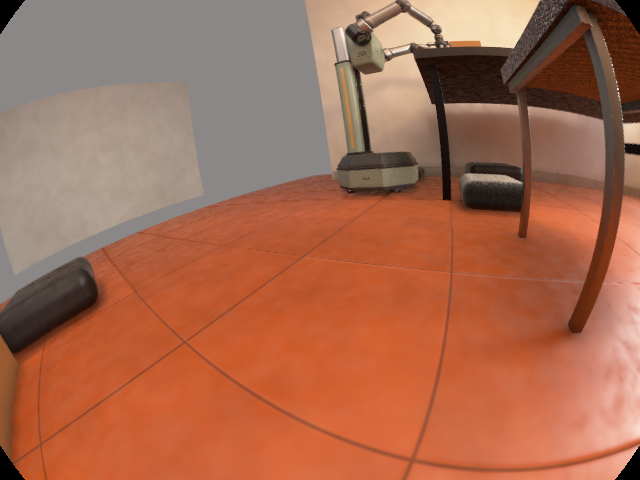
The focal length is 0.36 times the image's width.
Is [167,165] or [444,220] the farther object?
[167,165]

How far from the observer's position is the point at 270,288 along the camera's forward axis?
0.484 metres

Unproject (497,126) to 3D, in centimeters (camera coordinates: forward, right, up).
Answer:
(153.7, 169.7, 108.5)

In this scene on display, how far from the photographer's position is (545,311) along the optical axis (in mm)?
240

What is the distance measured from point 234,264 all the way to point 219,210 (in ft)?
4.192

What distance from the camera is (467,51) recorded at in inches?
24.94

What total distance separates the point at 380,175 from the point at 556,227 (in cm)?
95.2

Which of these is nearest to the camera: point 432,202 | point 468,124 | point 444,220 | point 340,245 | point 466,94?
point 340,245

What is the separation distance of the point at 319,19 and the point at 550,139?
9.545 feet

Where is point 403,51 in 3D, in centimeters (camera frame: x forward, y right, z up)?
(129.5, 66.0, 149.0)

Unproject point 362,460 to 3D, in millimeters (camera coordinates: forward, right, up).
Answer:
(141, 40, -207)

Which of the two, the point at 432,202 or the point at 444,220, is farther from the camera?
the point at 432,202

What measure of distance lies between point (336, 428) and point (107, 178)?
4.694 meters

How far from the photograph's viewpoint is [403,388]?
0.215 m

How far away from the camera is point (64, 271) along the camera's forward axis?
0.400m

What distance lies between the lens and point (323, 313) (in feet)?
1.246

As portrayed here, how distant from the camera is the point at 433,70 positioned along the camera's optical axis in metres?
0.801

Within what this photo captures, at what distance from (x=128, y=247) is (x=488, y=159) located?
3.032 metres

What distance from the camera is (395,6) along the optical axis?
0.759m

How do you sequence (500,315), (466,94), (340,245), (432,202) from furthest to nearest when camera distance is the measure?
1. (466,94)
2. (432,202)
3. (340,245)
4. (500,315)

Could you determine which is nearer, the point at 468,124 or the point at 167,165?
the point at 468,124

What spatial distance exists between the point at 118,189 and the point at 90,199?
0.589 meters

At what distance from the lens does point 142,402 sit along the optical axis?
0.642 ft
